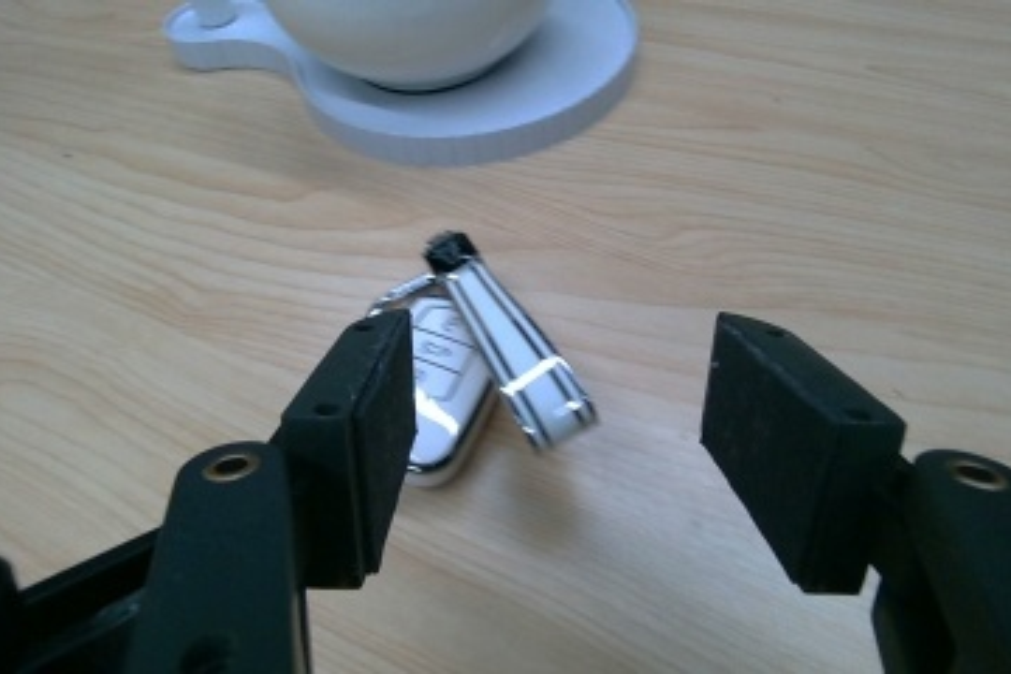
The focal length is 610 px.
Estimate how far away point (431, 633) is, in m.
0.156
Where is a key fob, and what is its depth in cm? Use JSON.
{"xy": [450, 386], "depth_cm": 17.7}
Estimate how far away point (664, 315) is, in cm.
20.9
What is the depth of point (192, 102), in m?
0.311
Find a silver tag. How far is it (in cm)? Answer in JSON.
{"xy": [520, 360], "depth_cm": 15.1}
